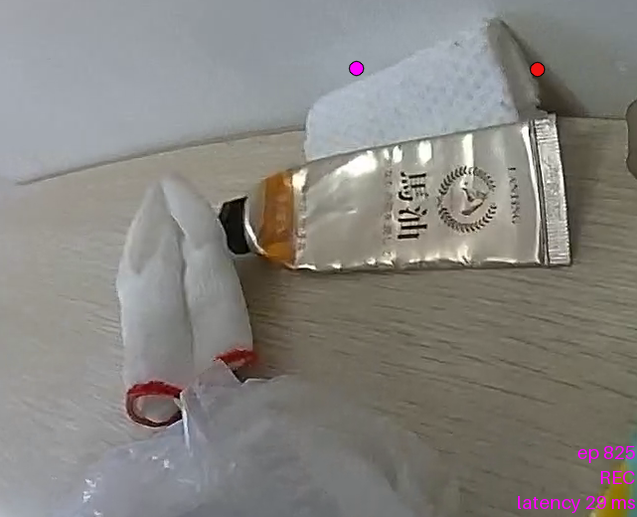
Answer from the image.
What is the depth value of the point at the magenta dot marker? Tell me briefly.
Roughly 20.8 centimetres from the viewpoint.

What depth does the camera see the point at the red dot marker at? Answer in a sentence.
The point at the red dot marker sits about 16.8 centimetres away.

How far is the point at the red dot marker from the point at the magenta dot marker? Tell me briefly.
Approximately 6.5 centimetres.

